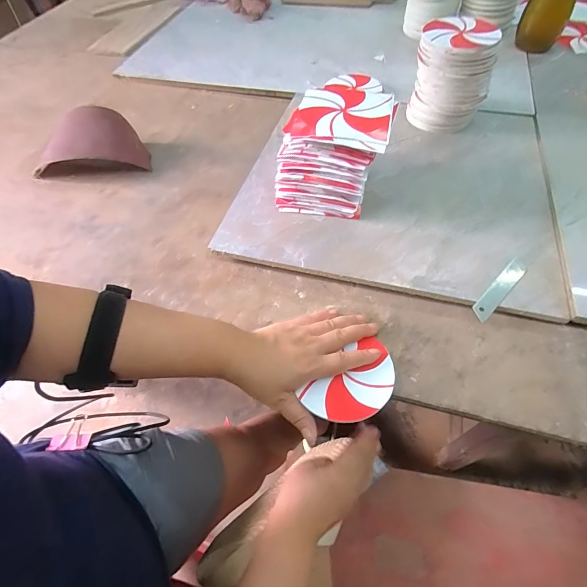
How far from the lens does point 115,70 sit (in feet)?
2.428

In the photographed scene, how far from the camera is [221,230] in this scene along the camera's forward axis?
455 mm

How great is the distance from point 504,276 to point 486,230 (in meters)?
0.071

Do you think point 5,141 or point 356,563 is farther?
point 5,141

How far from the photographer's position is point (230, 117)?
0.653 metres

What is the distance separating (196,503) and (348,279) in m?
0.323

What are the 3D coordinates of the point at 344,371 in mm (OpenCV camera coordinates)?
(49, 75, 347)

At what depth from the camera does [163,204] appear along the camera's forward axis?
0.516 meters

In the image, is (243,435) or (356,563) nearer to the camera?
(356,563)

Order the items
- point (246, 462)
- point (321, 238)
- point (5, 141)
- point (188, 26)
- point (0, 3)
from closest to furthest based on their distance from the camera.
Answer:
point (321, 238)
point (246, 462)
point (5, 141)
point (188, 26)
point (0, 3)

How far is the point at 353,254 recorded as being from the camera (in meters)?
0.425

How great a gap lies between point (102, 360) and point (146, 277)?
17.0 centimetres

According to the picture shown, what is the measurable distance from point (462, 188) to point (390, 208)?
104mm

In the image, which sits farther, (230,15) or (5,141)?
(230,15)

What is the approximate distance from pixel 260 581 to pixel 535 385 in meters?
0.292

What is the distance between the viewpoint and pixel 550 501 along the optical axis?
47.1cm

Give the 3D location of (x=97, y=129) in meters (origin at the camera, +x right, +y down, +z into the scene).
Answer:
(-0.305, -0.256, 0.560)

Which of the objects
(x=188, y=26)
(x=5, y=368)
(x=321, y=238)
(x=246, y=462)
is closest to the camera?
(x=5, y=368)

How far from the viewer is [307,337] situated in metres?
0.350

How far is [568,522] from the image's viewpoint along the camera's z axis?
0.454m

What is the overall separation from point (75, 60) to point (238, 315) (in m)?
0.794

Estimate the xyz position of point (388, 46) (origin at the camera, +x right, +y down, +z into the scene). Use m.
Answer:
(0.192, -0.497, 0.723)

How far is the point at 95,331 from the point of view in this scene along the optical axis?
0.920ft
